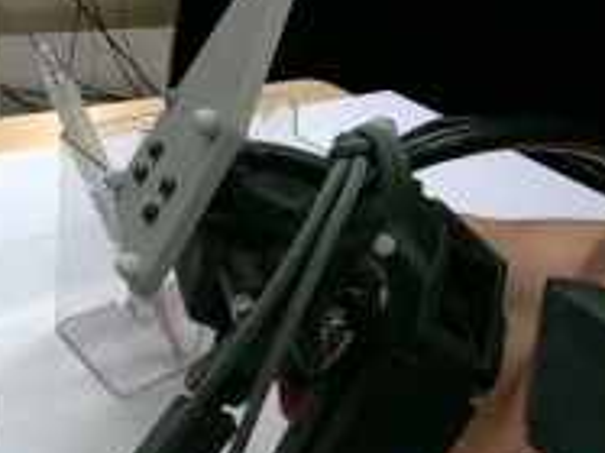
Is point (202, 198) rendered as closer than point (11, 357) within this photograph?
Yes

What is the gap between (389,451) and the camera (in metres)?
0.16

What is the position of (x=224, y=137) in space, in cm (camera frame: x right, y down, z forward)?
(-1.7, -1.9, 15.2)

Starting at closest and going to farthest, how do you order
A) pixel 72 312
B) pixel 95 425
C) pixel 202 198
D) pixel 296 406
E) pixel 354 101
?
pixel 202 198 < pixel 296 406 < pixel 95 425 < pixel 72 312 < pixel 354 101

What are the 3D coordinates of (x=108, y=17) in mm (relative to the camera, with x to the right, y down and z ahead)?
(-502, -537, 1781)

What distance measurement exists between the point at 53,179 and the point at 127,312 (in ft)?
0.67

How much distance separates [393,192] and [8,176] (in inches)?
13.86

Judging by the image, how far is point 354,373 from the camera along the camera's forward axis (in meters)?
0.16

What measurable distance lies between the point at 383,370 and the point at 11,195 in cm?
33.5

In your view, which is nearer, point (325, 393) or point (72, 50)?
point (325, 393)

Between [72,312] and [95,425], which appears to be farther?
[72,312]

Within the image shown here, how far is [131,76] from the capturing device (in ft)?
6.71

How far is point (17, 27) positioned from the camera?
166.5 centimetres

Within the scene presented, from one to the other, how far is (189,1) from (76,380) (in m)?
1.33

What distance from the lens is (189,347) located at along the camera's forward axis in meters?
0.31

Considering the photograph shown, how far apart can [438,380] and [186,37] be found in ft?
4.89

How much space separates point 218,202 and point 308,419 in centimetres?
5.8

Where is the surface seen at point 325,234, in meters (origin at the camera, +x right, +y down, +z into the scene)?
(0.004, 0.002, 0.149)

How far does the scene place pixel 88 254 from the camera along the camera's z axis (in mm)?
286

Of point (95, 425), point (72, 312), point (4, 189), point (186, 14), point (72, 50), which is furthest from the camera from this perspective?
point (72, 50)

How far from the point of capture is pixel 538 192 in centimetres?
58.9

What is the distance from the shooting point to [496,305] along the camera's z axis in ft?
0.52

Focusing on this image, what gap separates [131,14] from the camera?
1.81m
